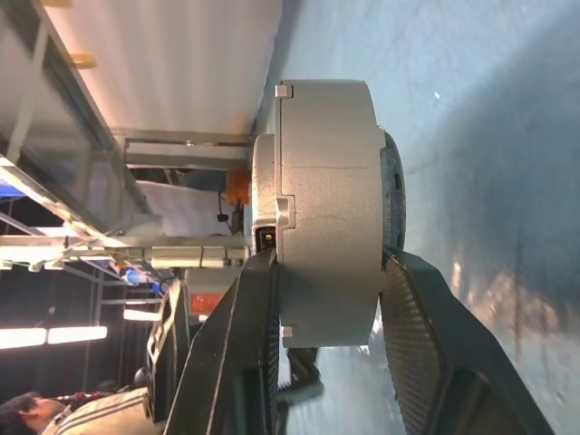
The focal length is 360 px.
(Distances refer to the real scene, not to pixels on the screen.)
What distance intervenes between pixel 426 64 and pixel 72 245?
36.79 inches

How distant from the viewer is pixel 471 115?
0.154 metres

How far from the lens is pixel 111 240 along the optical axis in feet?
2.965

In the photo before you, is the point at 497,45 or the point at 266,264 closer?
the point at 266,264

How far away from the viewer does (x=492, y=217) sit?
141 mm

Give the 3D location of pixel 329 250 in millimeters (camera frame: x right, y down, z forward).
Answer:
(11, 8, 87)

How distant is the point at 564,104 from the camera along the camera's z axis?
0.367 ft

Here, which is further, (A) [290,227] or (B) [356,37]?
(B) [356,37]

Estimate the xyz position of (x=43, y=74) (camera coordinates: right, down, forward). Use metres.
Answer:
(-0.390, -0.233, 0.572)

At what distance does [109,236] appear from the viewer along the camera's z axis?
89.5 cm

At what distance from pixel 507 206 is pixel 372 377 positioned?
158 mm

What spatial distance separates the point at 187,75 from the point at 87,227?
1.410 feet

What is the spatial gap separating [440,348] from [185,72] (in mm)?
931

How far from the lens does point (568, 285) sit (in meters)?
0.110

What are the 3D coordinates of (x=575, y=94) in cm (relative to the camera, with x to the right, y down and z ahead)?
(8.9, -3.8, 10.8)

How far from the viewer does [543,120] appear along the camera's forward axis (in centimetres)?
11.9

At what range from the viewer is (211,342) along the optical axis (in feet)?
0.219

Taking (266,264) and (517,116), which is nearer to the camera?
(266,264)

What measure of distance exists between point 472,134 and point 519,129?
1.01 inches

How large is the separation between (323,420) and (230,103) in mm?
830

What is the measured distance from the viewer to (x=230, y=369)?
61 mm

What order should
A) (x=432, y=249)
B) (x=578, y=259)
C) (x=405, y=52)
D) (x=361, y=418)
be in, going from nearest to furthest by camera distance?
1. (x=578, y=259)
2. (x=432, y=249)
3. (x=405, y=52)
4. (x=361, y=418)

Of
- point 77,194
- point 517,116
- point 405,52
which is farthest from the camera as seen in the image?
point 77,194
